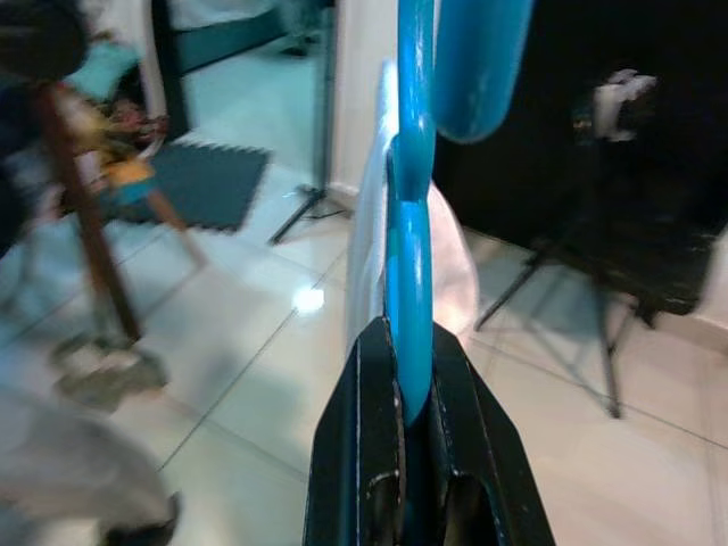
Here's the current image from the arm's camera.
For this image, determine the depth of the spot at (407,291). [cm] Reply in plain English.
The spot at (407,291) has a depth from the camera of 7.8 centimeters.
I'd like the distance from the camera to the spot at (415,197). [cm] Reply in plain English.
The range from the camera to the spot at (415,197) is 8.7 centimeters.
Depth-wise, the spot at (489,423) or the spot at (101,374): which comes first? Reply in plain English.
Between the spot at (489,423) and the spot at (101,374), the one more in the foreground is the spot at (489,423).
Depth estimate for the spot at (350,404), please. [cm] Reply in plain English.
Seen from the camera, the spot at (350,404) lies at a depth of 7.1 centimeters.
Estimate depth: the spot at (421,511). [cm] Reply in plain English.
From the viewpoint of this photo, the spot at (421,511) is 7.0 centimeters away.
